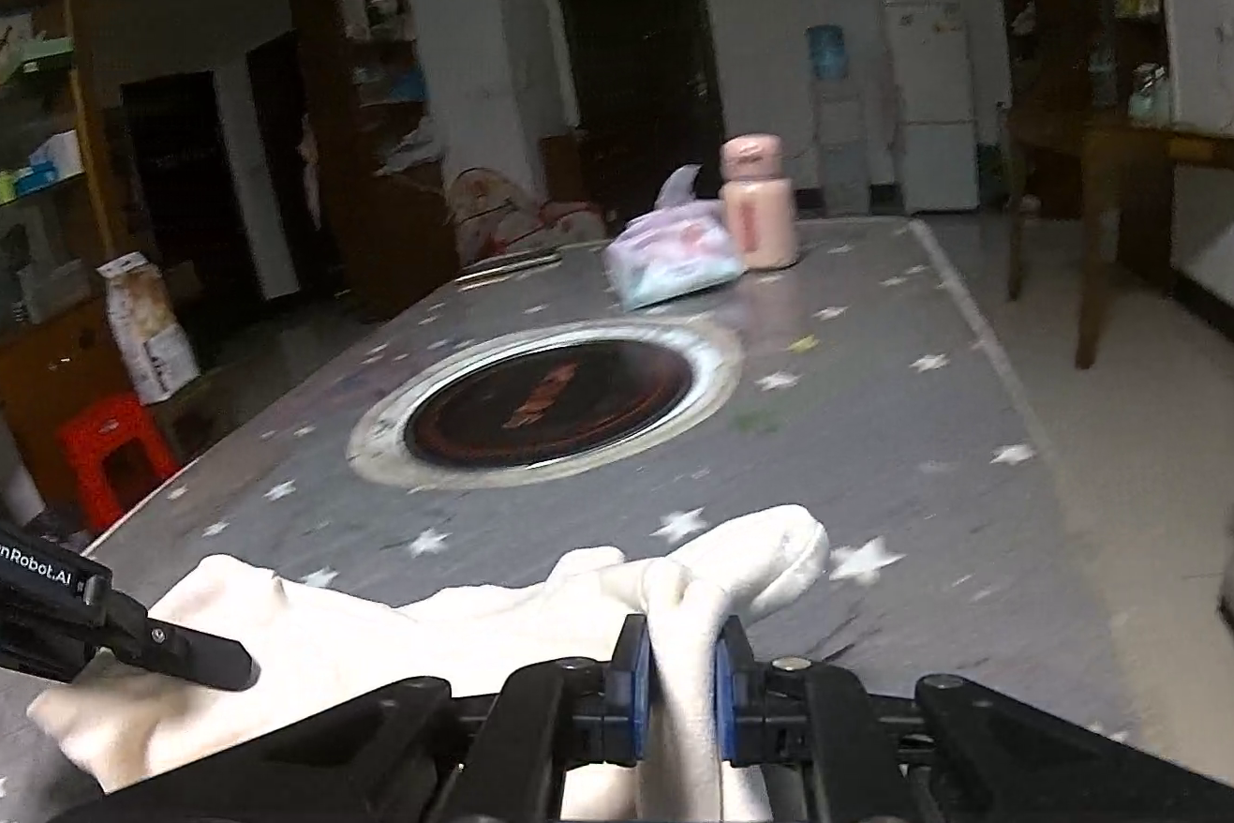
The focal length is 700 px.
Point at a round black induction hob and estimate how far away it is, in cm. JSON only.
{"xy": [526, 409], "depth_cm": 52.1}
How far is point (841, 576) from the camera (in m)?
0.295
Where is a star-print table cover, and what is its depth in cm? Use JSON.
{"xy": [874, 412], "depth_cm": 42.4}
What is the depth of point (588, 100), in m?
4.369
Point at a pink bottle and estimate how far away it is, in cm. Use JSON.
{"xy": [754, 197], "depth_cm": 71.4}
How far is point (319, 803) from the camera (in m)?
0.055
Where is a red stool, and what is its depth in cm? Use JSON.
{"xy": [114, 421], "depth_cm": 152.0}
